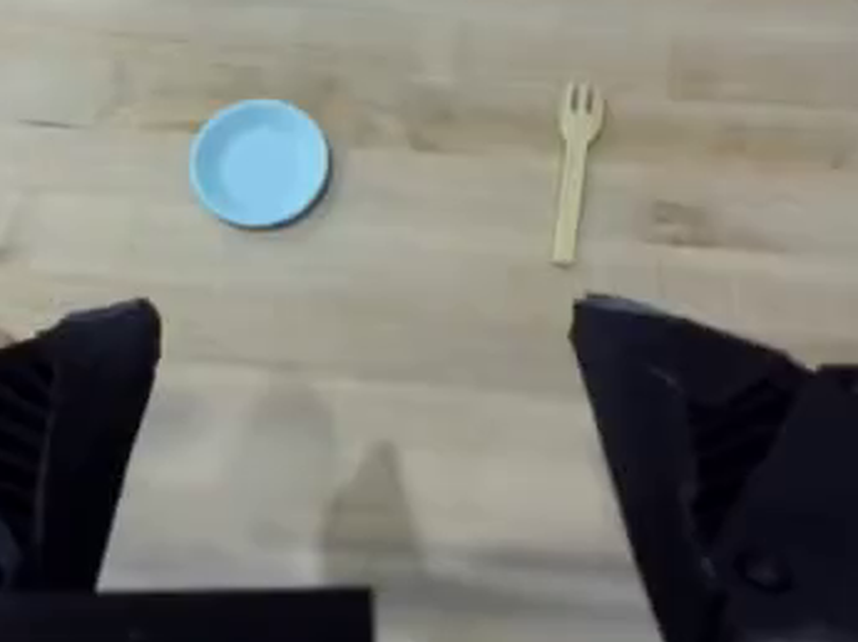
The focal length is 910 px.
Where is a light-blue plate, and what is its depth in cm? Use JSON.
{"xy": [262, 155], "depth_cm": 52.5}
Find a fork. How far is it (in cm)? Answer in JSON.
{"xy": [583, 105], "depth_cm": 53.0}
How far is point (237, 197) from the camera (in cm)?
51.7
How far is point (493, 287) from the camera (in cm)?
50.0
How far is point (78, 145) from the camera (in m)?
0.536
